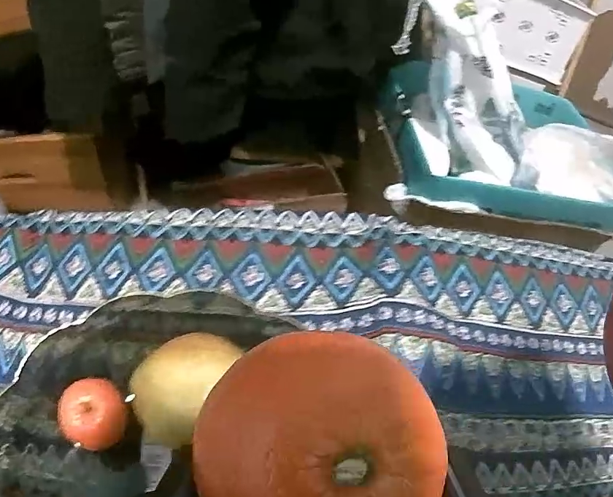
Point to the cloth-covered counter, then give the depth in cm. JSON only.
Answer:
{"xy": [503, 371], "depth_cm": 31.0}

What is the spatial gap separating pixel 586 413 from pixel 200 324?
0.32m

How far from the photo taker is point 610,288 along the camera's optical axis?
371mm

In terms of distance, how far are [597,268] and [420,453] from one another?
39.8cm

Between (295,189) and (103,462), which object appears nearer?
(103,462)

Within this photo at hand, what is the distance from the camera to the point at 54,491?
0.23 m

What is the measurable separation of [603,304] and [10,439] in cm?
51.8

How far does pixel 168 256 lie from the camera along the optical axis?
1.118 ft

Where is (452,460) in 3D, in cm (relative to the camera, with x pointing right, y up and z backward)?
(3.5, -5.0, -9.4)

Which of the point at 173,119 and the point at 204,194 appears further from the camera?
the point at 204,194

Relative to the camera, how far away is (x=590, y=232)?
1.811 ft

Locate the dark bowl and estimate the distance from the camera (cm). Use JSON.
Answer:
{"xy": [43, 356], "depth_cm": 24.4}

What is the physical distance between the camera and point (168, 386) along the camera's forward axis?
0.744 feet

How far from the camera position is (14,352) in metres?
0.28

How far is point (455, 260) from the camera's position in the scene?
1.172 feet

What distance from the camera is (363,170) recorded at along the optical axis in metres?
0.67

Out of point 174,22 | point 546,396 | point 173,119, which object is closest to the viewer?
point 546,396

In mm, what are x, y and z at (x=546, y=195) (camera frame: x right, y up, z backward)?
(292, 77, -494)

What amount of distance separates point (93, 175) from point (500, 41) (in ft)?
2.40
